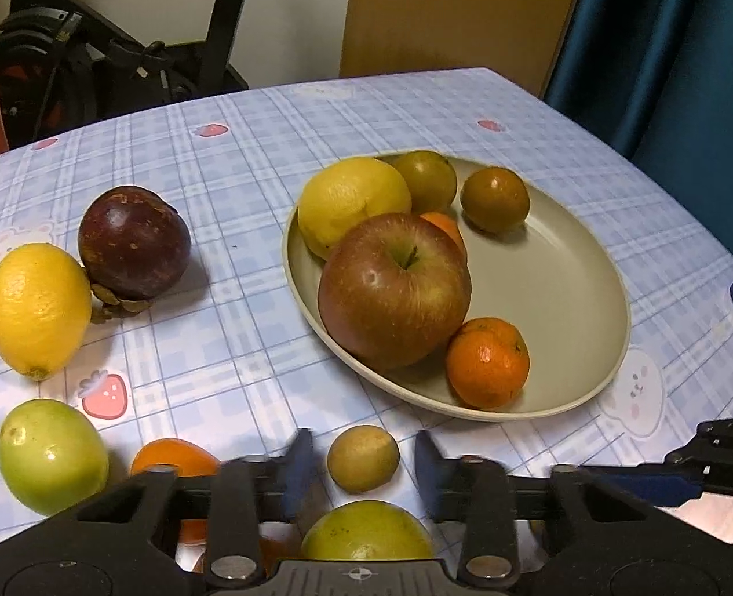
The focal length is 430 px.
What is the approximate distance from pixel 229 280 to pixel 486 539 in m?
0.188

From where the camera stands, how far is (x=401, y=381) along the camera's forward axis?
0.605 ft

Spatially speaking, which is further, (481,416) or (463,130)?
(463,130)

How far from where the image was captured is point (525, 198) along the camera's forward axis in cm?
24.9

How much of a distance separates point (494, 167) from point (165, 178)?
222 mm

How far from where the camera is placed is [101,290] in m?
0.176

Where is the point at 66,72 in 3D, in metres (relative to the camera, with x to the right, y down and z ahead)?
(-0.704, -0.556, 0.736)

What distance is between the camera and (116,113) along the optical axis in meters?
0.887

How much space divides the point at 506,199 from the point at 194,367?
0.196 meters

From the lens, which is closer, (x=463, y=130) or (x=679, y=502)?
(x=679, y=502)

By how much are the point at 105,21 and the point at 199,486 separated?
106.9cm

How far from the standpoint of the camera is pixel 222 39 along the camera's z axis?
30.26 inches

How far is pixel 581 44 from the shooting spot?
1.603ft

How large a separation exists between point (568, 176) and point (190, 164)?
1.045 ft

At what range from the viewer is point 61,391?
160 millimetres

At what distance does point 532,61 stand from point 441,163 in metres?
0.447

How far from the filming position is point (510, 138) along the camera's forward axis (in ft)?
1.258

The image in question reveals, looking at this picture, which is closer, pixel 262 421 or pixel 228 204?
pixel 262 421

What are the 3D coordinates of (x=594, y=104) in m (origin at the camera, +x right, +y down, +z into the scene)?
(0.344, -0.298, 0.539)

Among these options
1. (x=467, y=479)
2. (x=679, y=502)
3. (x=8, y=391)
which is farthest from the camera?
(x=8, y=391)

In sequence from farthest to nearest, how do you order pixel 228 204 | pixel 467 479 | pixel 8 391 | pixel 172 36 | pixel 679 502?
1. pixel 172 36
2. pixel 228 204
3. pixel 8 391
4. pixel 679 502
5. pixel 467 479

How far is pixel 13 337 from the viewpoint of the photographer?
0.133 meters

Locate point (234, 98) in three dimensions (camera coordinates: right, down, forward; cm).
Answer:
(-12.7, -19.7, 37.6)
